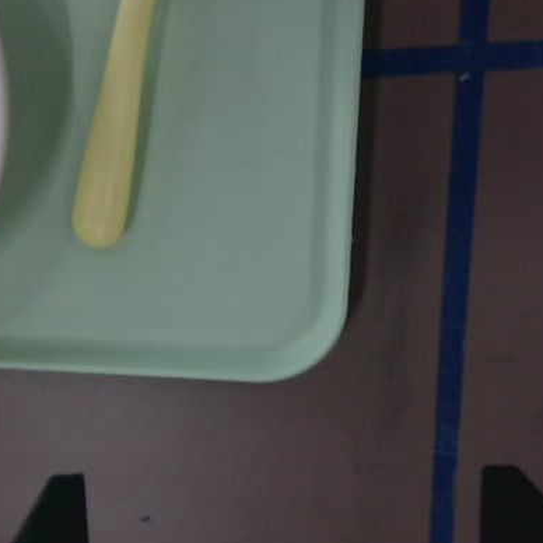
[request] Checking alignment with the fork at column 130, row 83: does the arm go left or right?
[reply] left
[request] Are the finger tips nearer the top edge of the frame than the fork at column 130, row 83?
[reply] no
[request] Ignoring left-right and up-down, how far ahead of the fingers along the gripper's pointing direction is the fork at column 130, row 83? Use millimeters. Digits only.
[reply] 96
